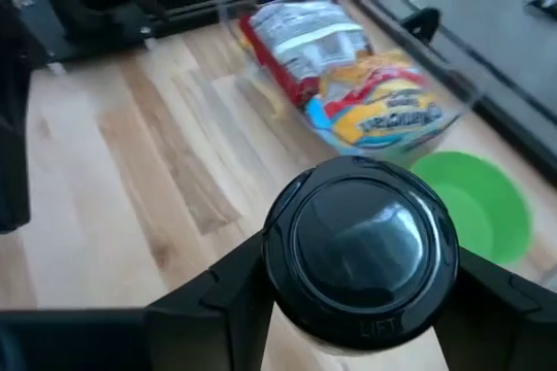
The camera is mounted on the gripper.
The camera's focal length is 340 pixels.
What's the depth of the black lid at (x=361, y=247) in this frame? In centimeters, please. 7.4 cm
